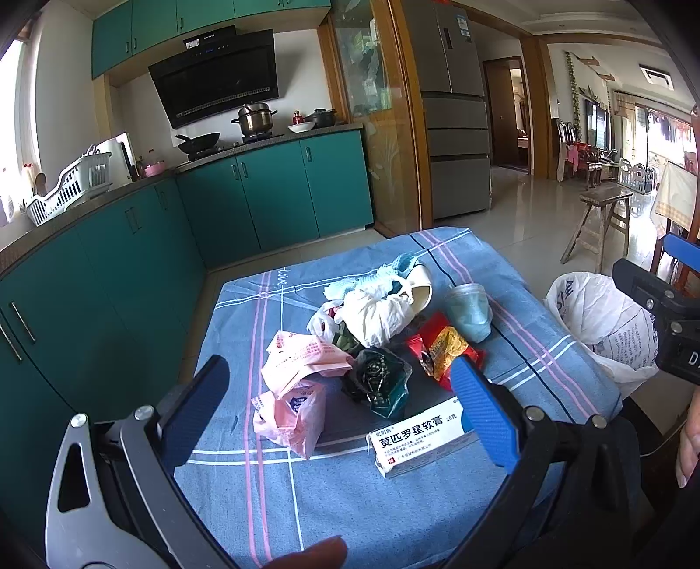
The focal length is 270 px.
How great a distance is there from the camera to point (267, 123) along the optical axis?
64.41 inches

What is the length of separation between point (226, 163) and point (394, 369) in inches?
66.43

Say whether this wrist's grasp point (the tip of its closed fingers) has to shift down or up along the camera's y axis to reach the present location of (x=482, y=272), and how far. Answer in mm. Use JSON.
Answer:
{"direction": "up", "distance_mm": 50}

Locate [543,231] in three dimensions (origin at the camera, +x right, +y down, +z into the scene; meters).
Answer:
(1.541, -0.376, 1.580)

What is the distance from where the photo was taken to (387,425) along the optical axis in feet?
0.787

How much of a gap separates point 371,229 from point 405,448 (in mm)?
1903

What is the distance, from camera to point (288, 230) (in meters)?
1.824

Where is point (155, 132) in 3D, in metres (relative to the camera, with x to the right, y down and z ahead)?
(-1.489, -1.207, 1.546)

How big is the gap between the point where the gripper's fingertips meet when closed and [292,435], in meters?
0.115

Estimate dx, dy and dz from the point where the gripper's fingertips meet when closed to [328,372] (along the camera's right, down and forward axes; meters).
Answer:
(-0.010, 0.049, 0.107)

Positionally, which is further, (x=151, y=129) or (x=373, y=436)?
(x=151, y=129)

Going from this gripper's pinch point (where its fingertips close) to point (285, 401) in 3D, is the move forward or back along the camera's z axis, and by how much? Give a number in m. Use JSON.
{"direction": "forward", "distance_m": 0.085}

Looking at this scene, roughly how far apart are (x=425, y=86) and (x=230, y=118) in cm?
147.3

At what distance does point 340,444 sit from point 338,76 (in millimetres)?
2306

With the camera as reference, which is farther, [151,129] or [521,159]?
[521,159]

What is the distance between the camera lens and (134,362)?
65.4cm

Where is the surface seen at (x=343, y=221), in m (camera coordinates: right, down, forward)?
(0.031, -0.437, 1.919)

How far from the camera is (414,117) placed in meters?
1.122

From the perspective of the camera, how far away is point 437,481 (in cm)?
17.7

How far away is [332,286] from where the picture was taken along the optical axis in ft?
1.192

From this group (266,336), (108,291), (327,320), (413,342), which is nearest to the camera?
(413,342)

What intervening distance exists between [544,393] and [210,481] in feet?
1.215

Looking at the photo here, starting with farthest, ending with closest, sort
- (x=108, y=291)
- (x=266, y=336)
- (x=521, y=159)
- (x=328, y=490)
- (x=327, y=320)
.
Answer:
(x=521, y=159), (x=108, y=291), (x=266, y=336), (x=327, y=320), (x=328, y=490)

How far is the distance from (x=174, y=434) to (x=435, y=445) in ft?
0.681

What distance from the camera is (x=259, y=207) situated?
5.543 feet

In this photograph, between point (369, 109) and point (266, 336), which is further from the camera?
point (369, 109)

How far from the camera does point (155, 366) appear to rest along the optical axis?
2.555 ft
